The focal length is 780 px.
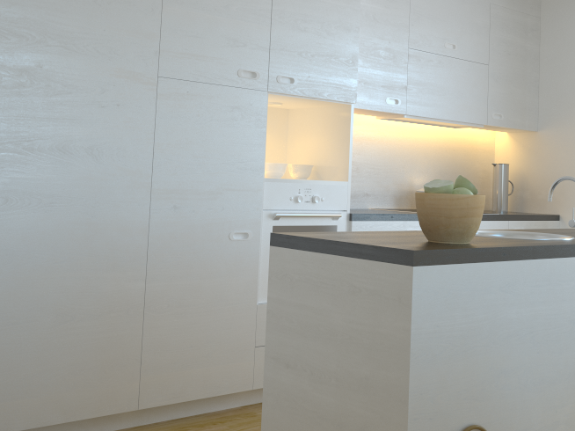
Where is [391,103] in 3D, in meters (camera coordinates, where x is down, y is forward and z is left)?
(-0.68, 4.67, -0.63)

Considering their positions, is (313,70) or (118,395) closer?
(118,395)

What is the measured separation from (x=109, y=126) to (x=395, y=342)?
6.05 ft

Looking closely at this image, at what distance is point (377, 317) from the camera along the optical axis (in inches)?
80.2

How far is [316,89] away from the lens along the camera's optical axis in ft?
13.2

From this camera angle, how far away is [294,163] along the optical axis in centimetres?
460

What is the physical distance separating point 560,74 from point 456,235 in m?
3.71

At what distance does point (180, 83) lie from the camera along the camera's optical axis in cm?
354

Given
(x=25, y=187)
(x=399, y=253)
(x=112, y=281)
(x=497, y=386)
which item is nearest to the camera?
(x=399, y=253)

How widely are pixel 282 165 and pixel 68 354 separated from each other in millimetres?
1506

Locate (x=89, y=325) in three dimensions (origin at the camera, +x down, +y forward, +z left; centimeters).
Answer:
(45, 337, 81)

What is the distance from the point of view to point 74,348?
3.34 meters

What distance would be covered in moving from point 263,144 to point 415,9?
158 cm

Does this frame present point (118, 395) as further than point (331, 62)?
No

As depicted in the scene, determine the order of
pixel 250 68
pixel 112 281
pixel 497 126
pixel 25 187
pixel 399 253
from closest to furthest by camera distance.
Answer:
pixel 399 253, pixel 25 187, pixel 112 281, pixel 250 68, pixel 497 126

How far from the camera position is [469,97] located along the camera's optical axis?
5094mm

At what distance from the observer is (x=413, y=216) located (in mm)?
4527

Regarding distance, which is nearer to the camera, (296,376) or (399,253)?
(399,253)

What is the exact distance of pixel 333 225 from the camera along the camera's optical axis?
4183mm

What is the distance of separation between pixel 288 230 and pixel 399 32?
152 centimetres

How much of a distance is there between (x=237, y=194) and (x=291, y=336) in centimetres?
154

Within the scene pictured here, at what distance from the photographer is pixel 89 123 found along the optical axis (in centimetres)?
330

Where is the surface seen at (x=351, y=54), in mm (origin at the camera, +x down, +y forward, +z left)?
(-875, 4161, -345)
